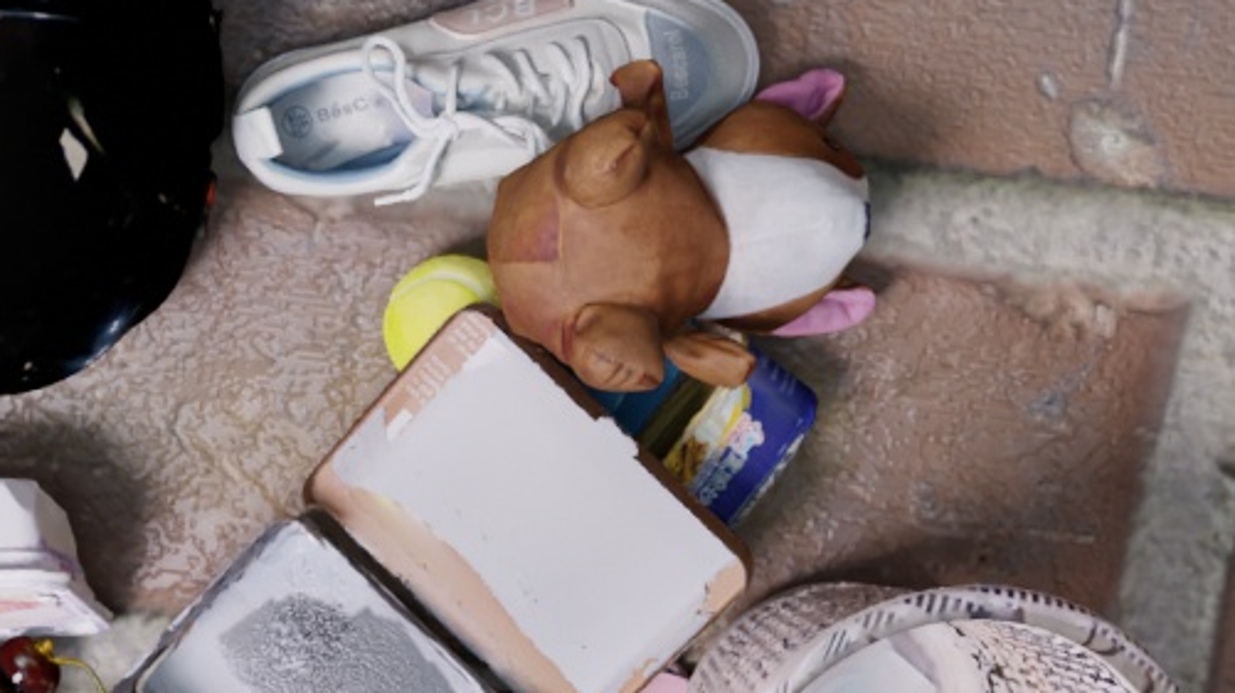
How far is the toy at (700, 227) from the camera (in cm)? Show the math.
Opposite edges: (487, 227), (867, 227)
True span ~ 16.3 cm
Span in pixels = 867 - 487 = 380 px
Focal length ~ 2260 px
Depth = focal length * true span / span in pixels = 2260 * 16.3 / 380 = 96.9 cm
